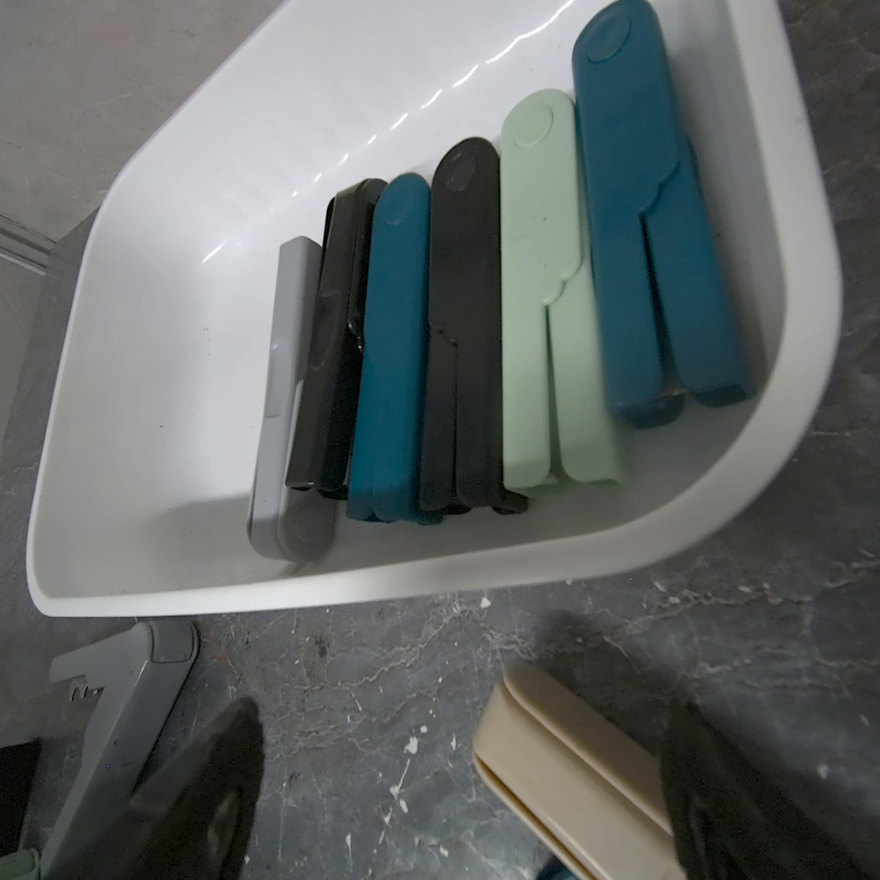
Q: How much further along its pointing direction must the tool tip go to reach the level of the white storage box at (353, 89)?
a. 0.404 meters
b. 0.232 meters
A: b. 0.232 meters
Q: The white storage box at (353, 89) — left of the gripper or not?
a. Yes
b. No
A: a. Yes
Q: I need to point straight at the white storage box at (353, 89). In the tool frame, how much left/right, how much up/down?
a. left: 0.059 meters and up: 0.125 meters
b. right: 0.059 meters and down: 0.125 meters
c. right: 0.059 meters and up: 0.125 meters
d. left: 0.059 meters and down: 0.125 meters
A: a. left: 0.059 meters and up: 0.125 meters
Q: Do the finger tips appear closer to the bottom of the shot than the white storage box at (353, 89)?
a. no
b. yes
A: b. yes
